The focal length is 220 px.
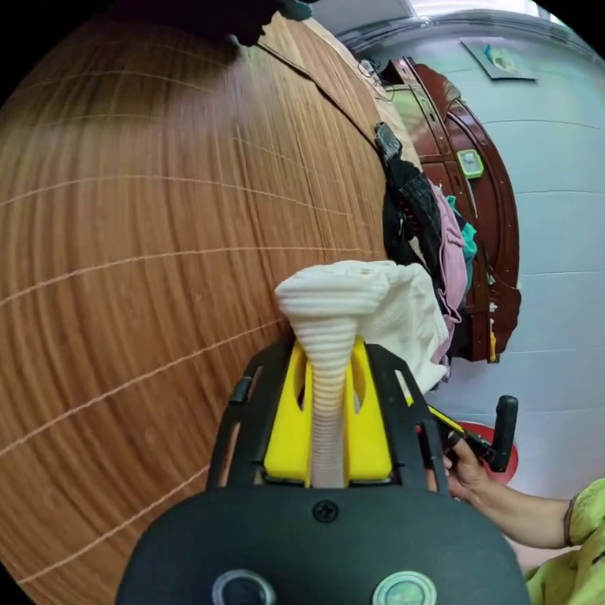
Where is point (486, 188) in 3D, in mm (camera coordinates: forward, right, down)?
(1047, 1145, -807)

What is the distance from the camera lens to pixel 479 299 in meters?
1.124

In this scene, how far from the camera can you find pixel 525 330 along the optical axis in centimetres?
108.4

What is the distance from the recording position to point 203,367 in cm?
13.1

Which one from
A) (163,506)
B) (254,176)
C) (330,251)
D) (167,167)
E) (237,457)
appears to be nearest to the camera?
(237,457)

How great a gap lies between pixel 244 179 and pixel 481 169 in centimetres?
162.3

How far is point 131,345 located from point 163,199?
0.092m

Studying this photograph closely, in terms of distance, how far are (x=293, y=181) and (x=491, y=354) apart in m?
1.629

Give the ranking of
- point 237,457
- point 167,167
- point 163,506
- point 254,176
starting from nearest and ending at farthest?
1. point 237,457
2. point 163,506
3. point 167,167
4. point 254,176

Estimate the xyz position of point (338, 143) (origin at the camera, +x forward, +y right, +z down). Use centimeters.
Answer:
(36.5, 5.9, -30.2)

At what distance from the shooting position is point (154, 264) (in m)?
0.117

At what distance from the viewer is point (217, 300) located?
0.488ft

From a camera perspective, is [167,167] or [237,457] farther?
[167,167]

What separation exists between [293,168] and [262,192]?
2.95 inches

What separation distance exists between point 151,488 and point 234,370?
97 millimetres

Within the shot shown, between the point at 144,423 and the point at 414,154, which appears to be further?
the point at 414,154

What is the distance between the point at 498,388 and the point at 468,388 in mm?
255

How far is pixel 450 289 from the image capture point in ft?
2.220

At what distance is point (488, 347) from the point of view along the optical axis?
3.730 feet

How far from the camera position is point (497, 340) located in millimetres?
1153

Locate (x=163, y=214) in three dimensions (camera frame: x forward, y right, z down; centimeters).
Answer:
(12.4, -8.8, -5.9)

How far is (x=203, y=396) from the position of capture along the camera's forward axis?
0.126 m

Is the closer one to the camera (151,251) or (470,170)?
(151,251)
